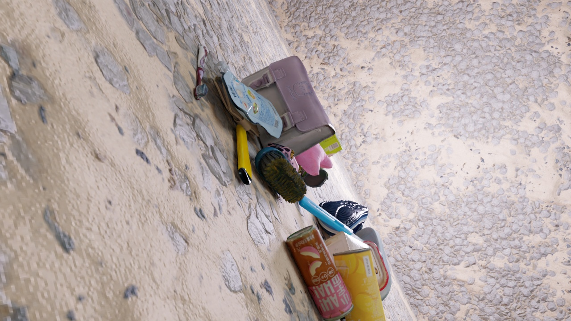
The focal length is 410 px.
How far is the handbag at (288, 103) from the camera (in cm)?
86.7
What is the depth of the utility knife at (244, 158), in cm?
65.1
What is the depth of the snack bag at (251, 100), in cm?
71.4
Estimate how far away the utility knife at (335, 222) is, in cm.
90.6
